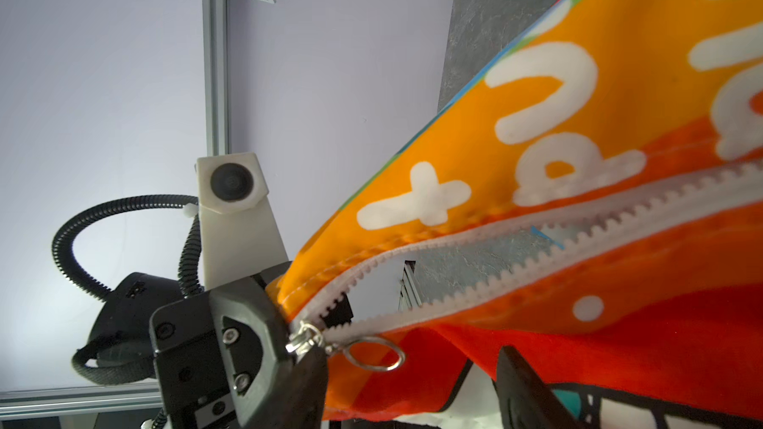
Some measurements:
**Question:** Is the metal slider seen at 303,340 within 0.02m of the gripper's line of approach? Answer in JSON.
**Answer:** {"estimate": false}

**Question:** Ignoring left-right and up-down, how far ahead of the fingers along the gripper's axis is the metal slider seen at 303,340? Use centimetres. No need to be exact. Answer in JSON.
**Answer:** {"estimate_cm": 1}

